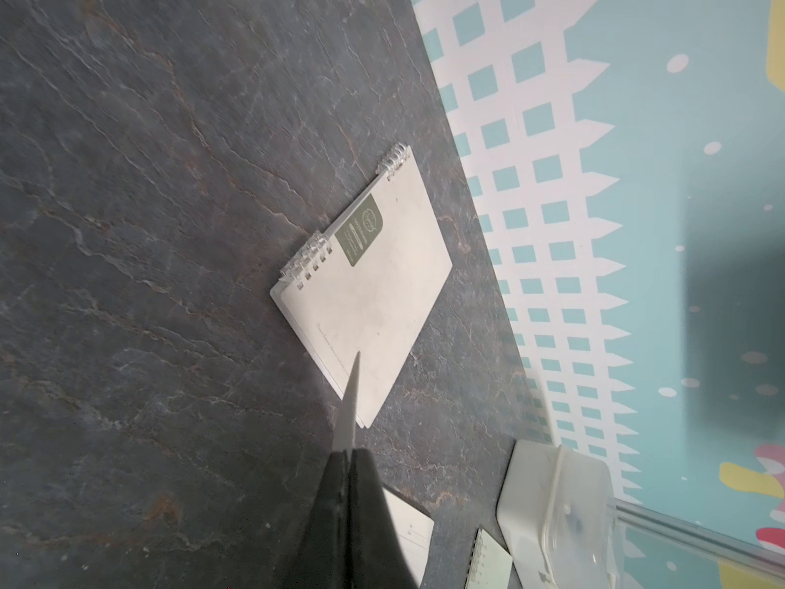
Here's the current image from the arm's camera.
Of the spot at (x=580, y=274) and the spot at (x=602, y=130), the spot at (x=602, y=130) is higher.
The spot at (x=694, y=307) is 21.8 cm above the table.
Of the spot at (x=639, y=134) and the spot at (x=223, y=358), the spot at (x=639, y=134) is higher.
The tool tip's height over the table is 10.8 cm.
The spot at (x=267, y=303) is 0.0 cm above the table.
